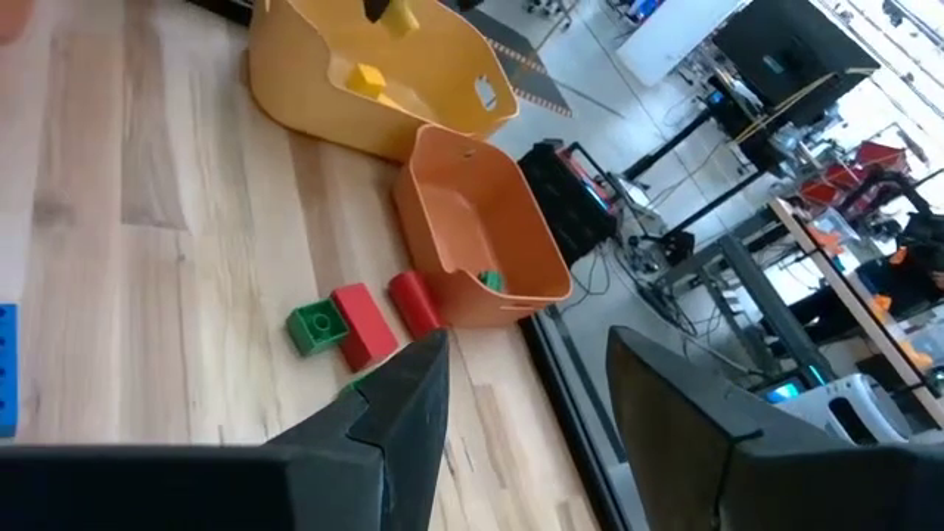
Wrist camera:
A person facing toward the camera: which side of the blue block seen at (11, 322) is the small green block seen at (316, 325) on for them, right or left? left
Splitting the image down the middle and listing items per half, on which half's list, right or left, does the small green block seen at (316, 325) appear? left
